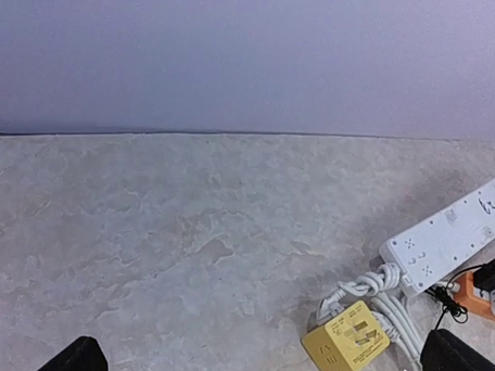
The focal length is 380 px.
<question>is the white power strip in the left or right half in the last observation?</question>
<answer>Right</answer>
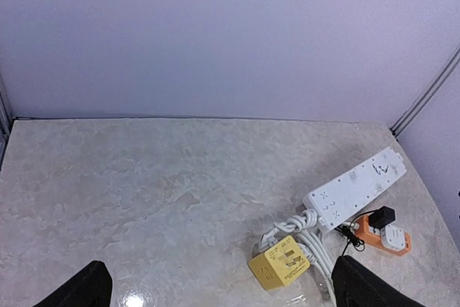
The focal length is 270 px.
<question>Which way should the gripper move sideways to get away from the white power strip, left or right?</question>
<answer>Left</answer>
